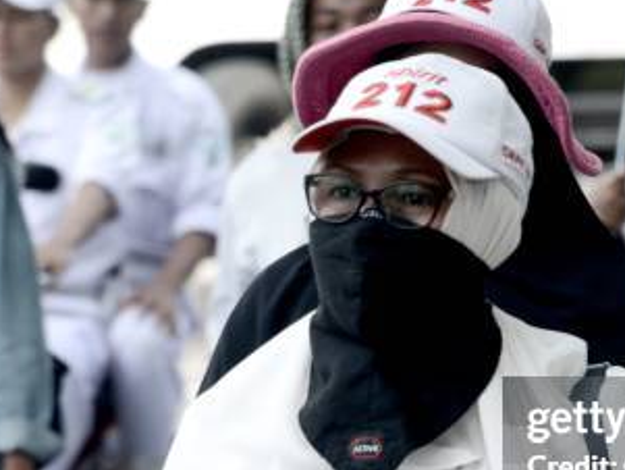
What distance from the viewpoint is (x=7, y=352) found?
11302mm

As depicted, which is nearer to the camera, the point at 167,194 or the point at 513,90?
the point at 513,90

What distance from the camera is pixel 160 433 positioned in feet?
47.3

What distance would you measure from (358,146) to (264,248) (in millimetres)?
4693

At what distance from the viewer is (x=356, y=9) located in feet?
36.7

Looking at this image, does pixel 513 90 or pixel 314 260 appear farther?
pixel 513 90

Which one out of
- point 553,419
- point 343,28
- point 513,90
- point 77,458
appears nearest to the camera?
point 553,419

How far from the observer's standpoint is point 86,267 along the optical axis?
14.5 meters

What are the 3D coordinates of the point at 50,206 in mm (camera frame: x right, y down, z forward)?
(-781, -84, 14567)

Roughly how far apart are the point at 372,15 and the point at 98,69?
14.6ft

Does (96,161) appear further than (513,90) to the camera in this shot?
Yes

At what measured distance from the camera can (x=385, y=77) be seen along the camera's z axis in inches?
267

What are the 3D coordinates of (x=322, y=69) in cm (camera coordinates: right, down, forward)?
(2, -28, 828)

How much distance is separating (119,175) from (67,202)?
0.21 m

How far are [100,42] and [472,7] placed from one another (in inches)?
275

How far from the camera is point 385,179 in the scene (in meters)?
6.74

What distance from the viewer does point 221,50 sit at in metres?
20.0

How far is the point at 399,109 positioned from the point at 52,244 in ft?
25.4

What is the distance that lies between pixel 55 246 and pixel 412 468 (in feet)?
25.7

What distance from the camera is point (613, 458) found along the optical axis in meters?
6.57

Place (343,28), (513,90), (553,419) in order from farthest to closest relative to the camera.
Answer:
1. (343,28)
2. (513,90)
3. (553,419)

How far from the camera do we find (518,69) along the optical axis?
824 centimetres

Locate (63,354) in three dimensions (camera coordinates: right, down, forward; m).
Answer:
(-0.72, 0.35, 14.11)
